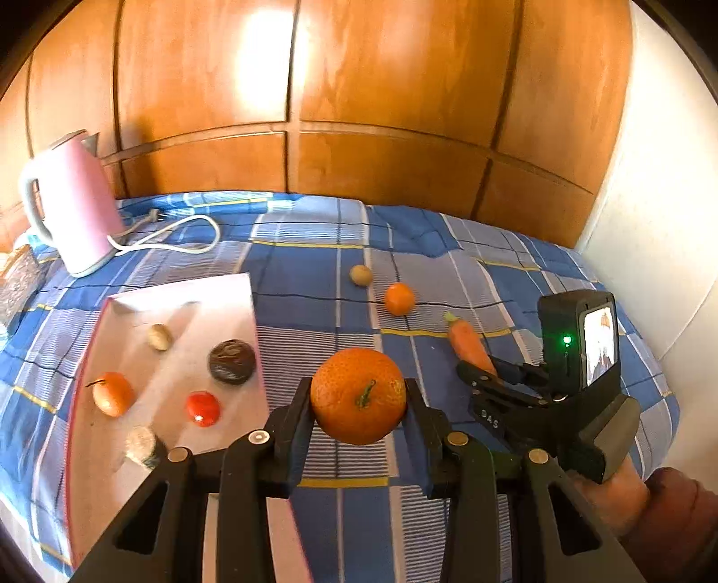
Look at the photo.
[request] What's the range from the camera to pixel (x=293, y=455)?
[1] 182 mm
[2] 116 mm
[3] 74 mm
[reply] 3
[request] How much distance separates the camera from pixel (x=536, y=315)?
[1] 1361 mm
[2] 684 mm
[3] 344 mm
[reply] 3
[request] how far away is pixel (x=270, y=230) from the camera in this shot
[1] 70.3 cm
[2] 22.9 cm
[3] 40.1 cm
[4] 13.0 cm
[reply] 3
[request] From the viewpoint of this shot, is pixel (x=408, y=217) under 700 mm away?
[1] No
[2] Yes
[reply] 2
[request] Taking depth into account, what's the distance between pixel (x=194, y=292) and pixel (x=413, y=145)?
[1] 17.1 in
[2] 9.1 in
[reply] 1
